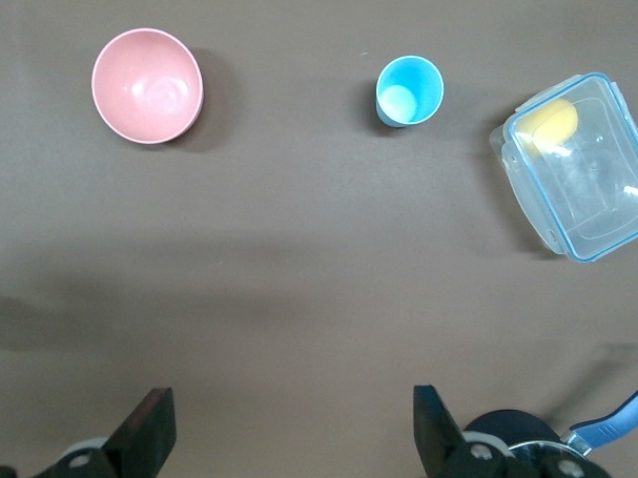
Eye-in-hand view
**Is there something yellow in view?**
Yes, there is.

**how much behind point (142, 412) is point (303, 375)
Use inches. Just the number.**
17.7

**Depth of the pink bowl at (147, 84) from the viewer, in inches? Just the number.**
20.7

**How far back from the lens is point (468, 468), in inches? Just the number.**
3.8

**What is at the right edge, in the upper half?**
It is a clear container with a blue-edged lid.

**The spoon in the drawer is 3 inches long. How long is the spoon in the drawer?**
The spoon is 3 inches long.

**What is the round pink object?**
It is a pink bowl.

